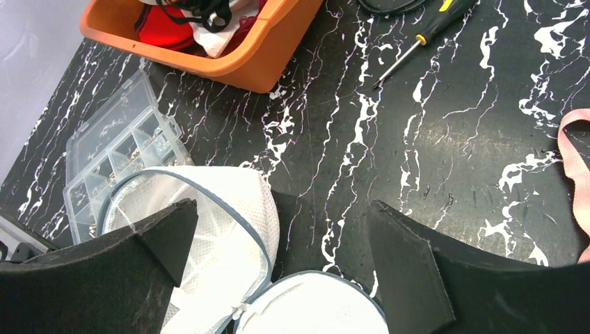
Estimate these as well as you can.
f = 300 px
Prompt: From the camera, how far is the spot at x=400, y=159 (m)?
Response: 0.316 meters

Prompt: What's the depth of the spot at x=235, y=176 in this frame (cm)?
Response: 28.5 centimeters

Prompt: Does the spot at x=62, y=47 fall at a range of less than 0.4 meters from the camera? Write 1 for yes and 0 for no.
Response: 0

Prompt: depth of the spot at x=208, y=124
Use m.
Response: 0.443 meters

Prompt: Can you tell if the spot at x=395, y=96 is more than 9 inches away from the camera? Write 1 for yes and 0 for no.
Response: 1

